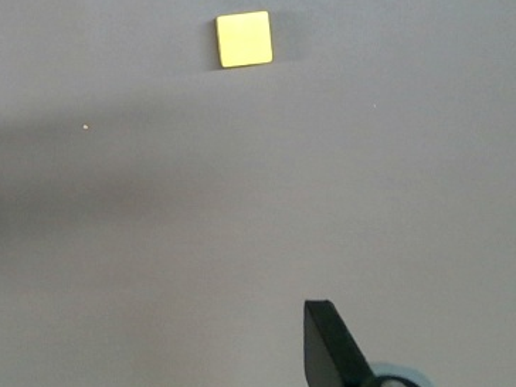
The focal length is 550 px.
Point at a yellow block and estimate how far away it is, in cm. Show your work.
Pixel: (243, 33)
Edges: (241, 13), (247, 64)
Size in pixels = sqrt((247 - 241)**2 + (64 - 13)**2) = 51 px
True size ~ 4.9 cm
Depth = focal length * true size / size in pixels = 550 * 4.9 / 51 = 52.8 cm
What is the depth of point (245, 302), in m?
0.627
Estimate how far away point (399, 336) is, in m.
0.626
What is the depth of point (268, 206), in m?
0.607
